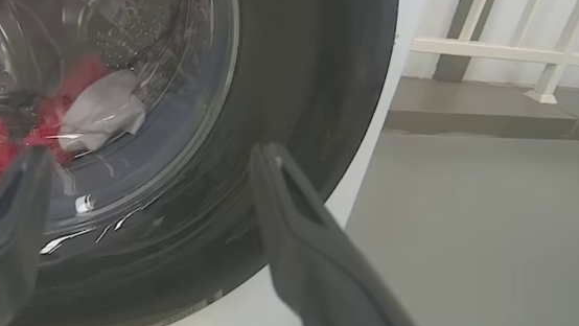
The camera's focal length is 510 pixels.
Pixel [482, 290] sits 98.8 centimetres from the camera.
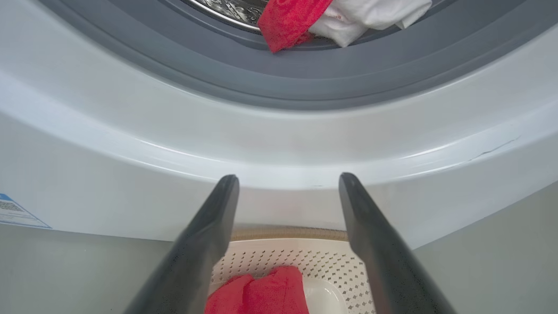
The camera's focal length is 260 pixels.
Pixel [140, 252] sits 38.1 centimetres from the camera.
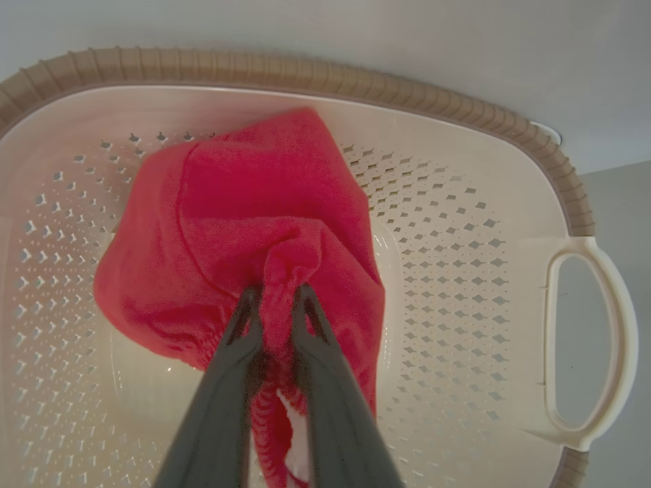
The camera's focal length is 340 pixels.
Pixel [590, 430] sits 16.2 centimetres from the camera.
